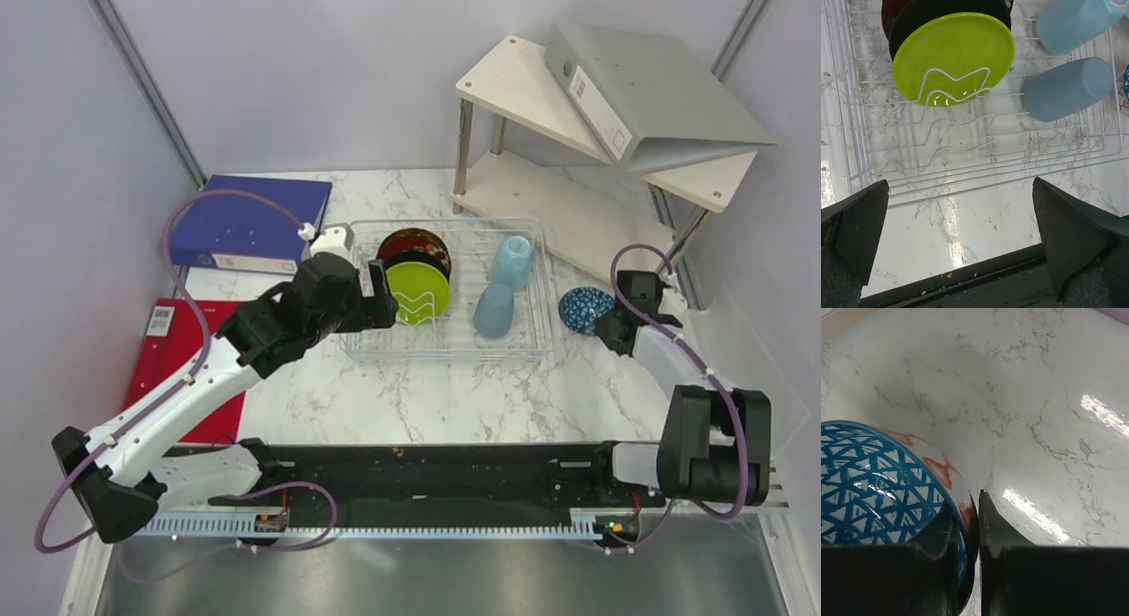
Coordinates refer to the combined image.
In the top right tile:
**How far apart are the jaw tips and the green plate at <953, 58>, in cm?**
18.6 cm

